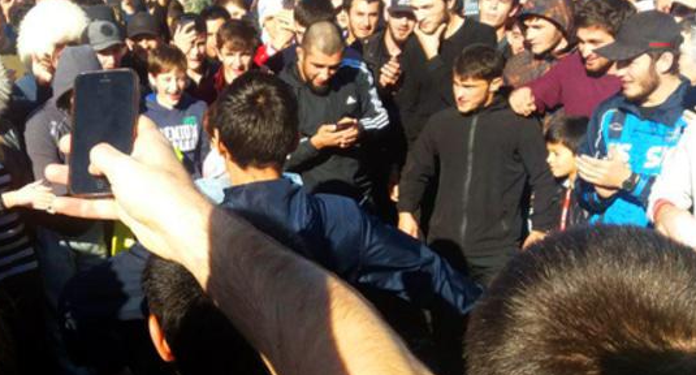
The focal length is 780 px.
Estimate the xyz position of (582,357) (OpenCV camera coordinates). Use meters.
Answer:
(0.31, 0.23, 1.04)

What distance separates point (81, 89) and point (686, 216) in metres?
1.93

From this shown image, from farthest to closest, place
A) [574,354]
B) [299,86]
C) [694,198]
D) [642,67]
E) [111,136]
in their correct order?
[299,86] → [642,67] → [694,198] → [111,136] → [574,354]

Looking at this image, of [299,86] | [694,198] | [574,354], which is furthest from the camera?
[299,86]

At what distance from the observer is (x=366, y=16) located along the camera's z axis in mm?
6659

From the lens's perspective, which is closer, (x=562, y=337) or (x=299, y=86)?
(x=562, y=337)

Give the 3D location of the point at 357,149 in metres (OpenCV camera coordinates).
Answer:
(0.06, -0.24, 4.86)

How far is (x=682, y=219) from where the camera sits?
255 centimetres

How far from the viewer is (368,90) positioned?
16.2 ft

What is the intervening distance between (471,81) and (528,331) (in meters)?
3.35

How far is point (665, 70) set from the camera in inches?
148

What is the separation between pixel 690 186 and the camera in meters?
2.73

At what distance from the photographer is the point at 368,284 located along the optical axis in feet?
9.42

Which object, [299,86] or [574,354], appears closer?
[574,354]

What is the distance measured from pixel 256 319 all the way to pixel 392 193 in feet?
14.2

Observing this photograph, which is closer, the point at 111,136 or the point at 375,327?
the point at 375,327

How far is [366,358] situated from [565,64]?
398 cm

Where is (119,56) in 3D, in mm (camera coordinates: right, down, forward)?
(-1529, -874, 5264)

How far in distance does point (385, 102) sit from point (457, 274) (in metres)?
2.76

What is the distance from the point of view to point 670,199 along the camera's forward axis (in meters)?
2.78

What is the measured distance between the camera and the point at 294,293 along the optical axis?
1174 millimetres

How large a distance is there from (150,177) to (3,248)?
268 centimetres

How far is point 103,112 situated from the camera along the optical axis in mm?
1983
